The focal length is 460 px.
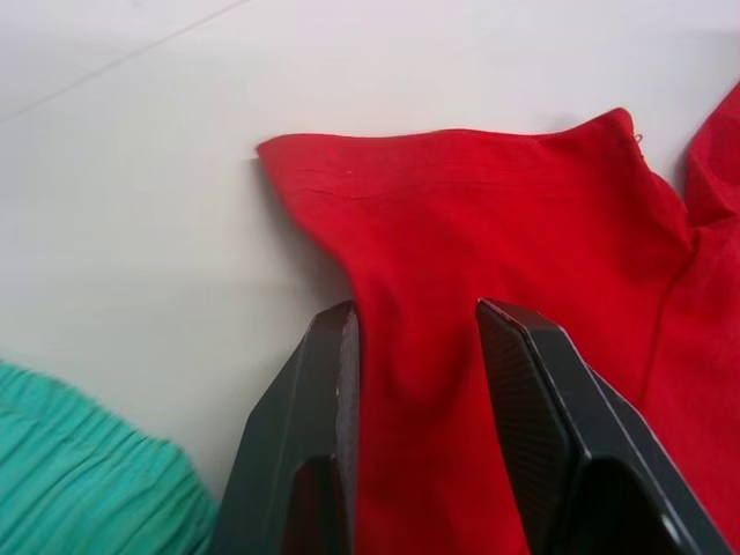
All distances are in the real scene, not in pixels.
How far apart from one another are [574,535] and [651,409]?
0.062 metres

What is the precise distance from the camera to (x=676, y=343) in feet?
0.387

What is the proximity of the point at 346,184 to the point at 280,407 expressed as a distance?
65 millimetres

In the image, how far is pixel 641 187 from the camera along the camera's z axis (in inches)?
5.14

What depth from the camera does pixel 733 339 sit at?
11.8cm

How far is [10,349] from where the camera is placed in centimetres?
8.2

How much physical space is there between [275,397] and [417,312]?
4.5 centimetres

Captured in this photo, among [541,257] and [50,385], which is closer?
[50,385]

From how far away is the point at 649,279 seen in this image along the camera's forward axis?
0.126 m

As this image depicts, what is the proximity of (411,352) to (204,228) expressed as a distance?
0.189 ft

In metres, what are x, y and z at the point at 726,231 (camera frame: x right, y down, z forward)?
(0.103, -0.013, 0.130)

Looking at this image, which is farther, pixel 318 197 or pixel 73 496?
pixel 318 197

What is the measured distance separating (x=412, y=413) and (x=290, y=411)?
0.115ft

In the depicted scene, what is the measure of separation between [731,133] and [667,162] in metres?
0.031

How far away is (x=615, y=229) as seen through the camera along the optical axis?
130mm

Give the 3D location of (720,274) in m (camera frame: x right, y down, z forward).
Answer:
(0.097, -0.001, 0.124)

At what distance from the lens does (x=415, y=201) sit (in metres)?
0.116

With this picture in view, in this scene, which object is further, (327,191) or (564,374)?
(327,191)

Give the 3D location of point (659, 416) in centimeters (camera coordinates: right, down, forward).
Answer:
(7.1, 3.4, 10.9)

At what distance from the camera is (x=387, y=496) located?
0.083 metres

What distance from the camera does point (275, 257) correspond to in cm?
11.3
